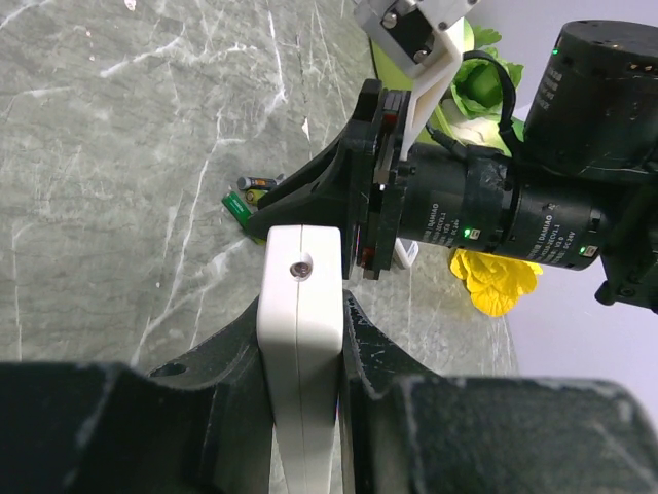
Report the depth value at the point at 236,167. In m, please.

0.30 metres.

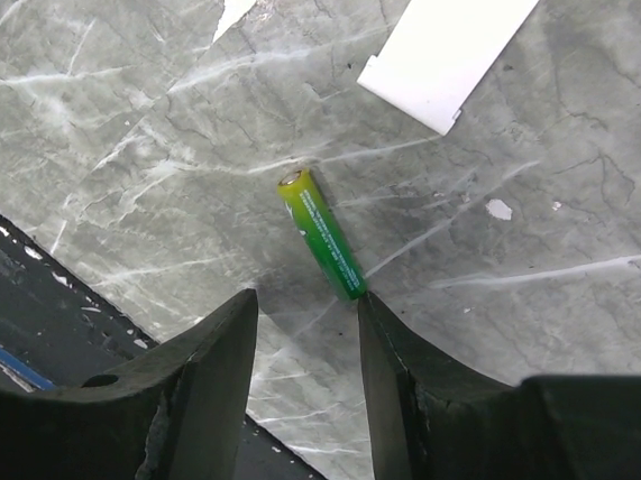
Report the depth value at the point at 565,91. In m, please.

0.11 metres.

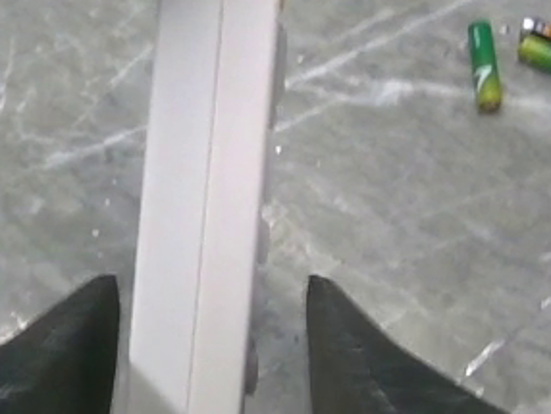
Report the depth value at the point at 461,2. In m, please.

0.36 metres.

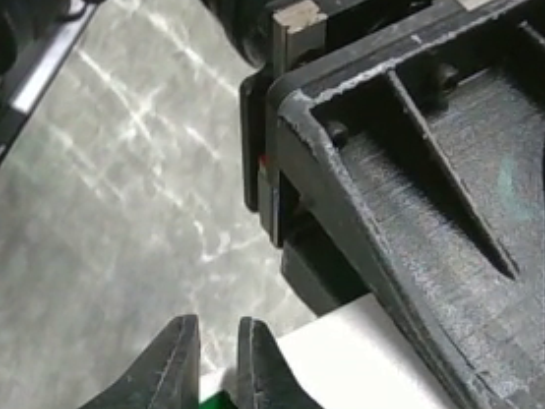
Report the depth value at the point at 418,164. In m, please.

0.16 metres.

